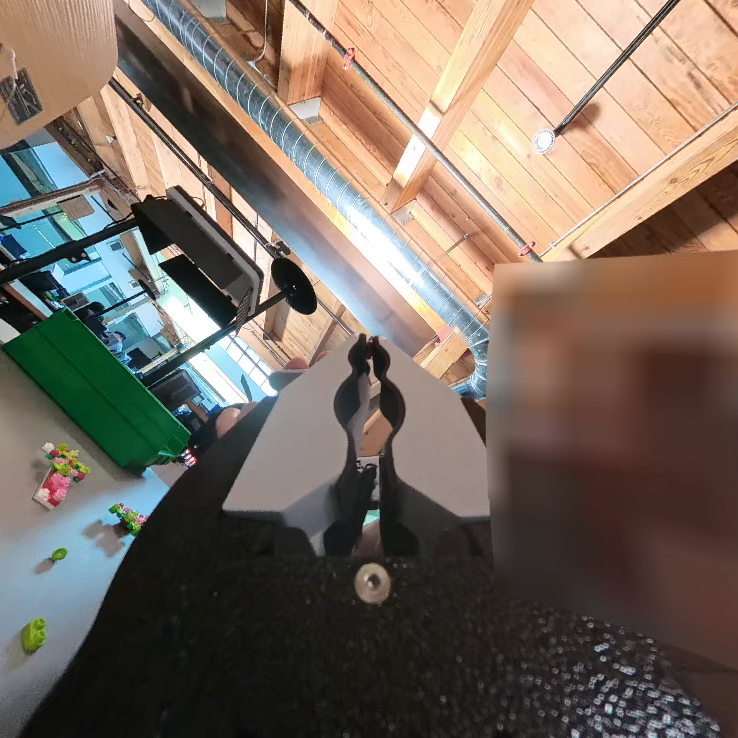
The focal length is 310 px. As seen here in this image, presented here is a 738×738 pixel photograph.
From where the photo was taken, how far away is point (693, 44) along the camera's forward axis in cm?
141.9

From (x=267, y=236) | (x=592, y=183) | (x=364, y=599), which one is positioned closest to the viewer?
(x=364, y=599)

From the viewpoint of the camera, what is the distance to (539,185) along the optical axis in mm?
2131

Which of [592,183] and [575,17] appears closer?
[575,17]

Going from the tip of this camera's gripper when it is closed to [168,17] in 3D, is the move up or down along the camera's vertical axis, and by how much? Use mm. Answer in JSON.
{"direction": "up", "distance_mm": 2580}

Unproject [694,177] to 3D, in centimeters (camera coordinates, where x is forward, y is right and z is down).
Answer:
(143.1, 150.4, -88.4)

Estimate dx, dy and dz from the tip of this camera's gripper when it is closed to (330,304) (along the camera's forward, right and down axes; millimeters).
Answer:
(4411, -564, -934)

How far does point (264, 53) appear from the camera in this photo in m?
2.86

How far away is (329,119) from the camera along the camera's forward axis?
284.6cm

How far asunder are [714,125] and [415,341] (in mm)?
2079

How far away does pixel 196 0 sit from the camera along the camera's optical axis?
8.727 ft

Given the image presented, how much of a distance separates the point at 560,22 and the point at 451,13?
0.65 m

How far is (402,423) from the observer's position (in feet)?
0.28

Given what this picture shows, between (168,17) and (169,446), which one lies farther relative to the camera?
(168,17)

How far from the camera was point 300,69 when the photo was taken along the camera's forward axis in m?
2.44

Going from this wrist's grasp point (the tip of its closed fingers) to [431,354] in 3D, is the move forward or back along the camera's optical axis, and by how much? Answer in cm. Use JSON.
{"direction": "forward", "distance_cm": 246.7}

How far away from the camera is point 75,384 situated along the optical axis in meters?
0.50

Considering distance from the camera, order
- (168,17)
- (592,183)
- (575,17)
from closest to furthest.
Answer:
1. (575,17)
2. (592,183)
3. (168,17)

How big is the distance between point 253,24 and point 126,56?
3.859ft

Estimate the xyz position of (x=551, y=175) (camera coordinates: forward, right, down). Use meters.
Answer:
(2.054, 1.207, -1.286)

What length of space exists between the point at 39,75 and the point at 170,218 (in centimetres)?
27.0

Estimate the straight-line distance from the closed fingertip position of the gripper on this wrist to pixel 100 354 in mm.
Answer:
582

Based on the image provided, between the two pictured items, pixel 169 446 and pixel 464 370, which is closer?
pixel 169 446

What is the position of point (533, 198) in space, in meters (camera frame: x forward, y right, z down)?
(2.203, 1.169, -1.213)

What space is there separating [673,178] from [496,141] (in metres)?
1.10

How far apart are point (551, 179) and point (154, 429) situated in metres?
2.60

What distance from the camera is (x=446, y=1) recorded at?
1.87 metres
